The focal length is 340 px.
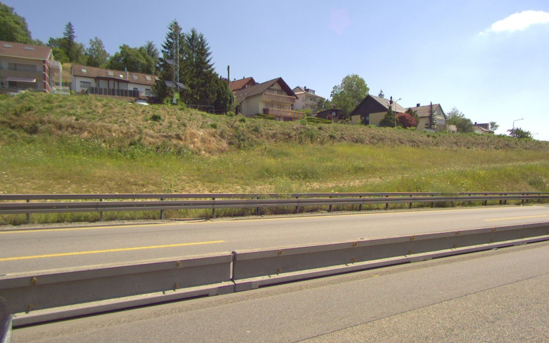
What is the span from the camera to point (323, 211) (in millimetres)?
15092

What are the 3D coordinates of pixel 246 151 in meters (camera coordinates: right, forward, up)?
(-3.22, 38.87, 2.20)

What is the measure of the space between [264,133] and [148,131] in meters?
17.2

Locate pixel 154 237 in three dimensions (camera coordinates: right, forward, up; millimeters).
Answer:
(-2904, 8152, -1529)

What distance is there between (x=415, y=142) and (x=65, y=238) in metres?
58.9

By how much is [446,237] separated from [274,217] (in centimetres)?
655

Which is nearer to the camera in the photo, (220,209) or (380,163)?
(220,209)

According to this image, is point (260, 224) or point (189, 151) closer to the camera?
point (260, 224)

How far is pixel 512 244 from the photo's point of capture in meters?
8.52

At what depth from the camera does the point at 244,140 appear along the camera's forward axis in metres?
41.6

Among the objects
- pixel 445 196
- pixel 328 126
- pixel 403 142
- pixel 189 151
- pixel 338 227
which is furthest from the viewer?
pixel 403 142

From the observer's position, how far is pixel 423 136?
62296mm

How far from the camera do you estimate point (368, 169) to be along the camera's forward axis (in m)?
35.3

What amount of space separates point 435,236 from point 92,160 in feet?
83.7

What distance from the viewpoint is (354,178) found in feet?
93.9

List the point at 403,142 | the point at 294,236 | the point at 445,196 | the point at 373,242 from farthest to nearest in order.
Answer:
the point at 403,142 > the point at 445,196 > the point at 294,236 > the point at 373,242

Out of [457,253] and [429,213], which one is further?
[429,213]

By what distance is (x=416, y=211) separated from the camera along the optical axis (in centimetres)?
1666

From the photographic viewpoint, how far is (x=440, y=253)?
7.12 meters

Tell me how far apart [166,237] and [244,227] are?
2.64m

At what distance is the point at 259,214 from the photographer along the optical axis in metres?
13.4

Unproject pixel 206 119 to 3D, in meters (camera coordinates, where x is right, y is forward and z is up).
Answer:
(-8.21, 41.24, 5.99)

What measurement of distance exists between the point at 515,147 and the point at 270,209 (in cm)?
7358
